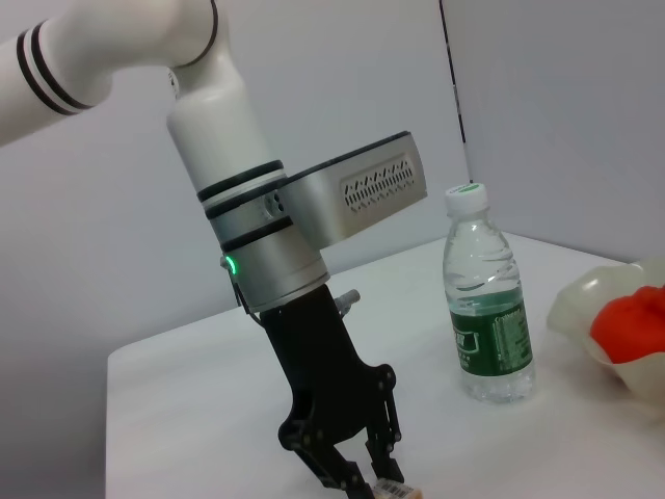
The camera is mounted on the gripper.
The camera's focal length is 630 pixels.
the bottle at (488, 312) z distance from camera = 49 centimeters.
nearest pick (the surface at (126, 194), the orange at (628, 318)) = The orange at (628, 318).
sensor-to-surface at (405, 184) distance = 38 centimeters.
